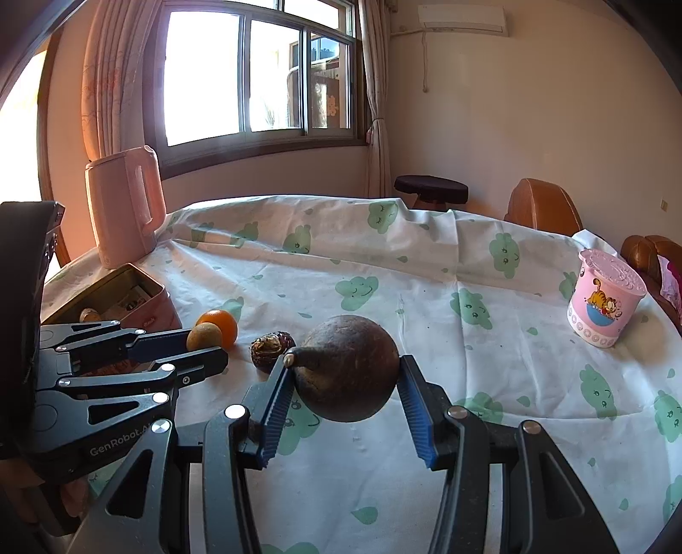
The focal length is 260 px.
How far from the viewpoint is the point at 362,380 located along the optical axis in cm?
9.4

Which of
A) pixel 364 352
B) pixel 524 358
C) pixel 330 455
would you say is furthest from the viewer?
pixel 524 358

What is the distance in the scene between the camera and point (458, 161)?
1.926 meters

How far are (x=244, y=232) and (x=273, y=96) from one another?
4.938ft

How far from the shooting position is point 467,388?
6.56 inches

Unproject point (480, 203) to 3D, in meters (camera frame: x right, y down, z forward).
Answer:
(1.198, -0.790, 1.984)

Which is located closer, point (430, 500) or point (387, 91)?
point (430, 500)

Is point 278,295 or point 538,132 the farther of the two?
point 538,132

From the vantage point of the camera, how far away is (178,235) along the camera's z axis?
1.346 feet

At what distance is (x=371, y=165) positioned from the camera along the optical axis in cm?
208.7

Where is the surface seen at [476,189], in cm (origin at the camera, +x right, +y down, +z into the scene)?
(115.9, -90.7, 194.6)

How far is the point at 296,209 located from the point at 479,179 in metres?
2.135

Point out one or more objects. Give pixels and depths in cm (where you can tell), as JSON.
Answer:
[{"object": "large purple-brown round fruit", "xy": [350, 373], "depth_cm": 9.4}, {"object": "tan fruit", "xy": [203, 337], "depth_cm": 15.0}, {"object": "pink lidded cartoon cup", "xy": [603, 298]}, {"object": "pink jug", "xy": [124, 209]}, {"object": "tin", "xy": [164, 294], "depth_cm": 20.3}]

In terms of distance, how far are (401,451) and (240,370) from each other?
5.25 inches

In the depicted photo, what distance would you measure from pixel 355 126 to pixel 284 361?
7.616 ft

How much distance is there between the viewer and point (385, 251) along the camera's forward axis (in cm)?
32.4

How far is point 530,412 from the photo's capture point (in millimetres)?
143

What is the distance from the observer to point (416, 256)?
0.313 m
